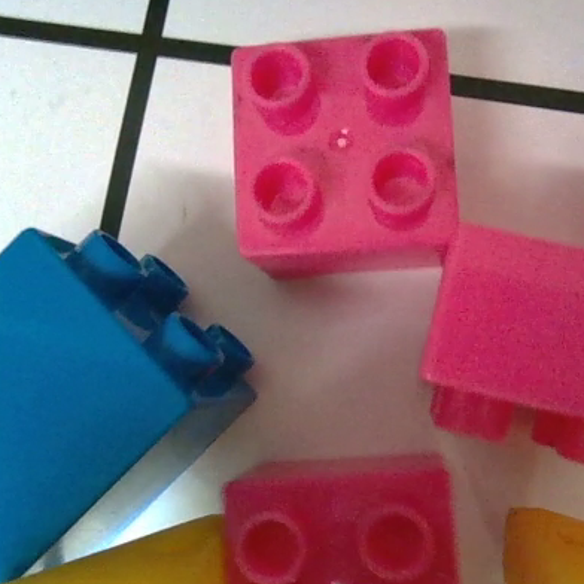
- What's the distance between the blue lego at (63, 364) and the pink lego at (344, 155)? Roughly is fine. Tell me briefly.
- Around 2 inches.
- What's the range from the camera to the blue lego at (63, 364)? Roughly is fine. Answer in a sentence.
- It's roughly 3 inches from the lens.
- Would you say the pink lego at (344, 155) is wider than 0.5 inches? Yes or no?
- yes
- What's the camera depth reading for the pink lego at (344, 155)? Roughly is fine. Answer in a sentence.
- The camera is 3 inches from the pink lego at (344, 155).
